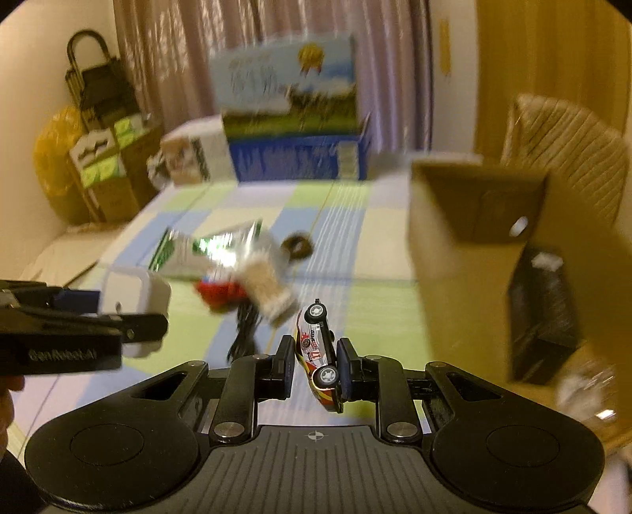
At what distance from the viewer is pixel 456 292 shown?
184 millimetres

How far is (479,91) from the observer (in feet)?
1.711

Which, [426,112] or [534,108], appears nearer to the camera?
[534,108]

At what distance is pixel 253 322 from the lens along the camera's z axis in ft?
1.096

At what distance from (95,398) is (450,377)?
14.64 inches

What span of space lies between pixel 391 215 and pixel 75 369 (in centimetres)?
46.0

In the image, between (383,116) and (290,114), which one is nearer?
(290,114)

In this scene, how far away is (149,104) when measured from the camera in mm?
1522

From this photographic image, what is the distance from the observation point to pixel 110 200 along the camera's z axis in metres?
1.112

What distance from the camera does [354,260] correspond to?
15.57 inches

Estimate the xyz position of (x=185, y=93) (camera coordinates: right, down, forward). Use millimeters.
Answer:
(-787, -1099, 1429)

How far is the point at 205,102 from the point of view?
147.6cm

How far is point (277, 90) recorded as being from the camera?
0.465 metres

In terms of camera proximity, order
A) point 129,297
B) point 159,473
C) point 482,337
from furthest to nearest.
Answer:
point 129,297
point 482,337
point 159,473

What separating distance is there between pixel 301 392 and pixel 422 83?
1455mm

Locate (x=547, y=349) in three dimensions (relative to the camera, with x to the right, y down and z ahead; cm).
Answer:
(19.3, 6.3, 18.3)

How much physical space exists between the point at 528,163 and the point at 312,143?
517 millimetres

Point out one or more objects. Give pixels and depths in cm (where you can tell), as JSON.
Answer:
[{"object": "brown ring", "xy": [298, 245]}, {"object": "small toy race car", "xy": [320, 356], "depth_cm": 13.1}]
